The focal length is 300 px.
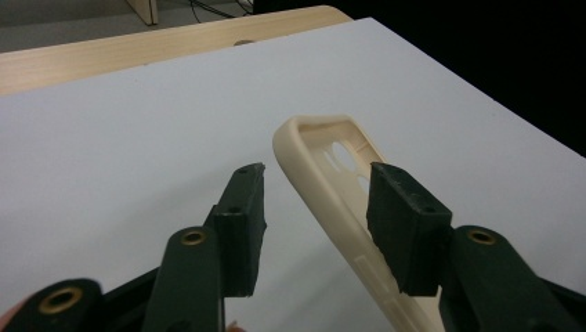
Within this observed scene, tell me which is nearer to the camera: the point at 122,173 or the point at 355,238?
the point at 355,238

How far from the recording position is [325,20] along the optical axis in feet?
1.73

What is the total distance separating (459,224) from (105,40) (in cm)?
44.1

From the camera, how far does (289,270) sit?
0.691 feet

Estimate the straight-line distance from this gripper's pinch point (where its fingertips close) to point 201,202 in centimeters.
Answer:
14.1

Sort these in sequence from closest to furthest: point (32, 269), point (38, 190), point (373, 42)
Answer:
point (32, 269) → point (38, 190) → point (373, 42)

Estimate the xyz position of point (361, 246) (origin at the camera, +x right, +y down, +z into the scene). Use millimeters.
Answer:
(21, 25, 93)

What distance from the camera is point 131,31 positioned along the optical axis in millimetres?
1477

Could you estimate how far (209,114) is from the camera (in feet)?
0.96

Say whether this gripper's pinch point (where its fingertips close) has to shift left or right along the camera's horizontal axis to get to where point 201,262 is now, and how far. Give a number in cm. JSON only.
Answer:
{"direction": "left", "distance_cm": 2.9}

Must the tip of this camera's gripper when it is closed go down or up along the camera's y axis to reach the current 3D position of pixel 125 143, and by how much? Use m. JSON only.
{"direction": "up", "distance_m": 0.027}

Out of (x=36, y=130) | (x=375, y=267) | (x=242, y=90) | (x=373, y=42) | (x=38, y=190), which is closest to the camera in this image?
(x=375, y=267)

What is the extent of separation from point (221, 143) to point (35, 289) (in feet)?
0.53

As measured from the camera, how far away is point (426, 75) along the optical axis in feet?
1.44

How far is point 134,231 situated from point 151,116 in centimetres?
11.6

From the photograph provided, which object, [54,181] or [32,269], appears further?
[54,181]

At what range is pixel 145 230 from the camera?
0.675 feet

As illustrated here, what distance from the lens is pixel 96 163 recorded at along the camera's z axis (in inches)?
9.03

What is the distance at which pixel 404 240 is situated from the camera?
79mm

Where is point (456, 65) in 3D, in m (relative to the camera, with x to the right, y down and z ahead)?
(0.518, -0.319, 0.942)

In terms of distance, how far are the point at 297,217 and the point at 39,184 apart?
18.7 cm

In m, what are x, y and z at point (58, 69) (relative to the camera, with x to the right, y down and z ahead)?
(-0.246, -0.102, 0.313)

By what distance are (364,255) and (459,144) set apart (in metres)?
0.31

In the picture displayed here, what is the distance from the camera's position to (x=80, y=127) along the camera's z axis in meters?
0.25

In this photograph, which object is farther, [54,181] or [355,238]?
[54,181]

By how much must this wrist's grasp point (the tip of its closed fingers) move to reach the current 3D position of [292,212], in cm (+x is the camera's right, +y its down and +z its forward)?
(-1.0, 2.9, 12.8)

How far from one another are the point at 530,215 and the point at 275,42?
35.7cm
